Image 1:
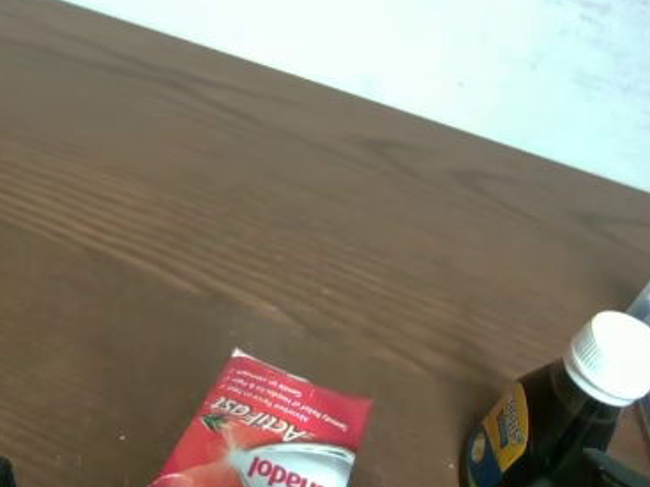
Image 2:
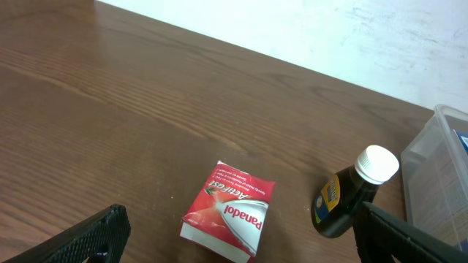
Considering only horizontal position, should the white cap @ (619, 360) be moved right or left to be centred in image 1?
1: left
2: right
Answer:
1
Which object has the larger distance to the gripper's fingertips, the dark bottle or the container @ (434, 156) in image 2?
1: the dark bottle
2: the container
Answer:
2
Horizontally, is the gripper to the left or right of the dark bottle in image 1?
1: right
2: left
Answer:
2
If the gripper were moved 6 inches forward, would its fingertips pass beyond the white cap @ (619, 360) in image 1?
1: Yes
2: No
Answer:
1
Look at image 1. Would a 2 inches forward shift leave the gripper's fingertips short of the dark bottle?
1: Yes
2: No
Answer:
1
